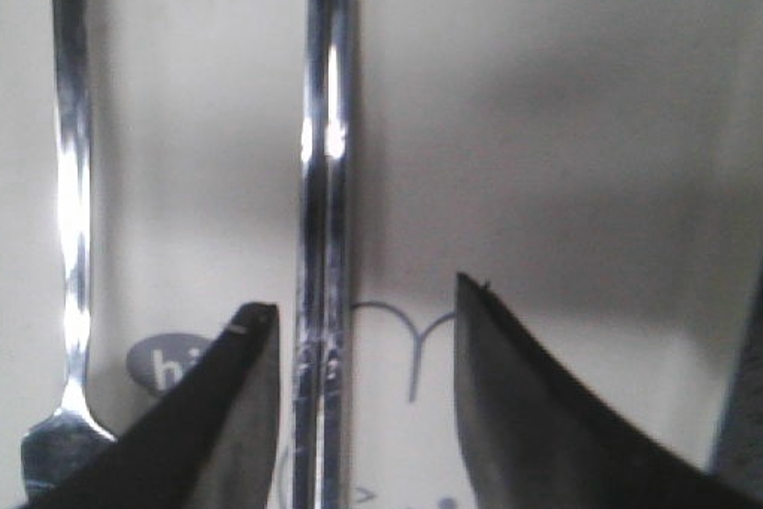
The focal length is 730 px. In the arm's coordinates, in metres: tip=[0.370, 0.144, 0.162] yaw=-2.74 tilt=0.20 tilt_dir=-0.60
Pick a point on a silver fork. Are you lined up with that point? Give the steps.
Silver fork: pixel (70, 438)
Going straight down, the gripper lands at: (395, 261)
Gap right in the image ≈ -0.069 m
Gap up in the image ≈ -0.034 m
Image right, in the arm's axes = (cos(yaw), sin(yaw)) = (cos(-2.74), sin(-2.74)) = (-0.920, -0.391)
Image up, in the arm's axes = (-sin(yaw), cos(yaw)) = (0.391, -0.920)
Move = gap right * image right + gap up * image up = -0.069 * (-0.920, -0.391) + (-0.034) * (0.391, -0.920) = (0.050, 0.058) m
New position = tip + move = (0.370, 0.144) + (0.050, 0.058) = (0.420, 0.202) m
Length of the move = sqrt(0.050^2 + 0.058^2) = 0.077 m
Lined up (within 0.02 m)? 0.077 >= 0.02, so no
